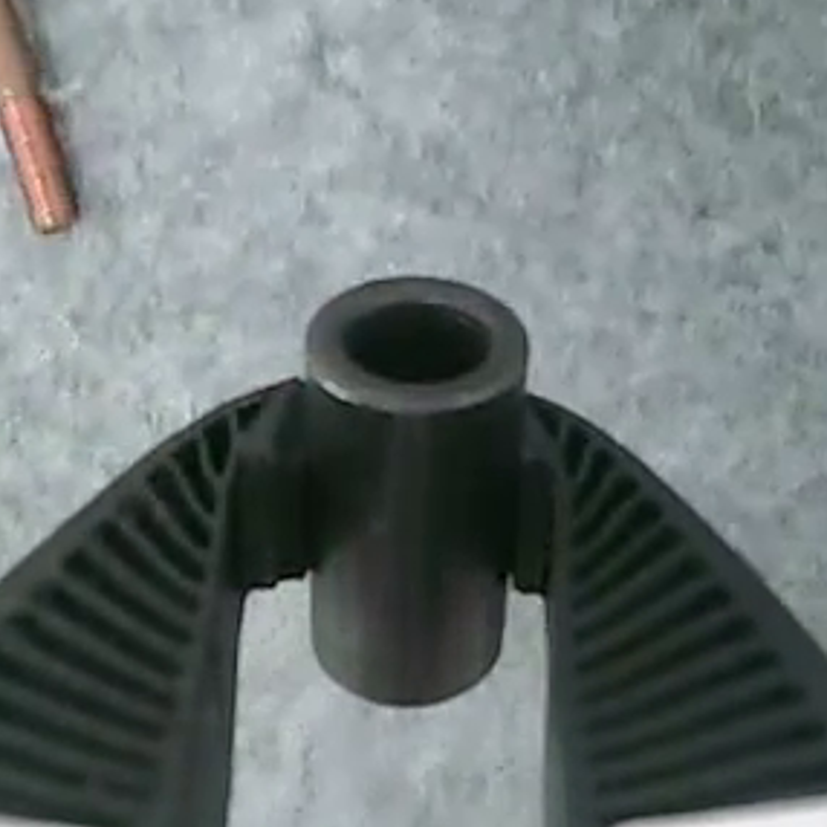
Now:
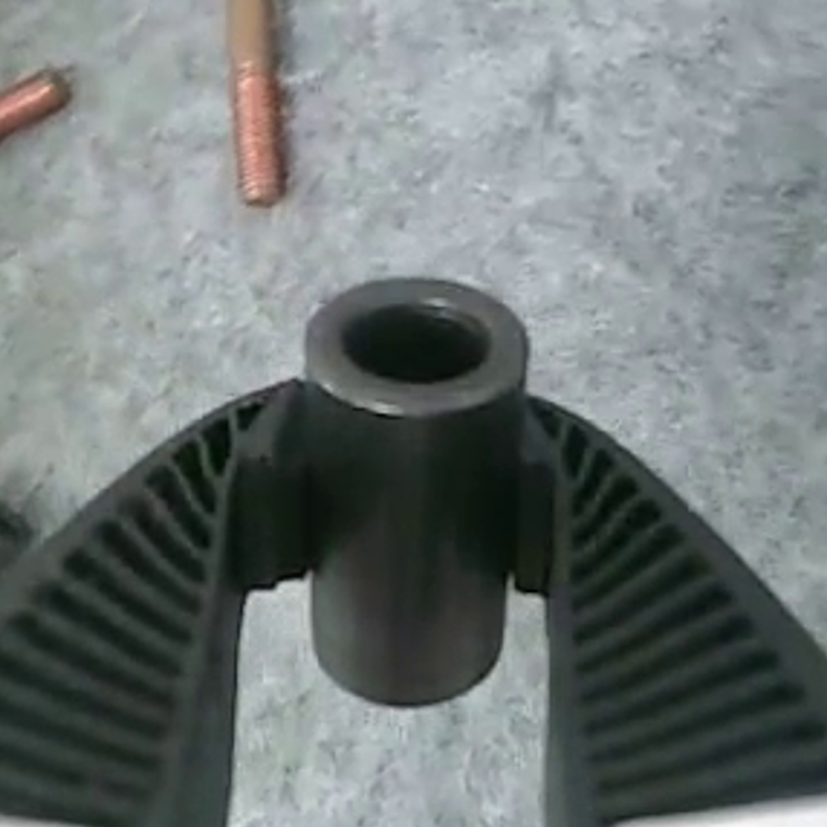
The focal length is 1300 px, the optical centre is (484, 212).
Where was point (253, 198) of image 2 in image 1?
[48, 225]
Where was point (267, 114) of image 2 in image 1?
[42, 135]
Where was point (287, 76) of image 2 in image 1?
[52, 92]
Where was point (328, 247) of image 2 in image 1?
[134, 260]
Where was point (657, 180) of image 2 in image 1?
[441, 117]
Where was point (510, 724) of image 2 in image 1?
hidden
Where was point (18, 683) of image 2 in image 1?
on the gripper
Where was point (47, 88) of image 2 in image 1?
out of view
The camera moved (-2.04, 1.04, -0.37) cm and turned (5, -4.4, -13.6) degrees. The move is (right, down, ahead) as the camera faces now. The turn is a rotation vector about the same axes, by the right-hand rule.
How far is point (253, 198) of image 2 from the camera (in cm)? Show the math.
In image 1: (48, 225)
Lens distortion: small
Corrected for the turn = (48, 225) rotated by (-5, 4.4, 13.6) degrees = (151, 247)
Parallax in x = 151 - 253 = -102 px
Pixels from centre = 151 - 484 = -333 px
Depth = (focal length * move right - pixels from centre * move ahead) / parallax = (1300 * (-2.04) - (-333) * (-0.37)) / (-102) = (-2652 - 123.21) / (-102) = -2775.21 / (-102) = 27.2 cm
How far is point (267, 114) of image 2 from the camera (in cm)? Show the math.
In image 1: (42, 135)
Lens distortion: small
Corrected for the turn = (42, 135) rotated by (-5, 4.4, 13.6) degrees = (168, 161)
Parallax in x = 168 - 267 = -99 px
Pixels from centre = 168 - 484 = -316 px
Depth = (focal length * move right - pixels from centre * move ahead) / parallax = (1300 * (-2.04) - (-316) * (-0.37)) / (-99) = (-2652 - 116.92) / (-99) = -2768.92 / (-99) = 28.0 cm
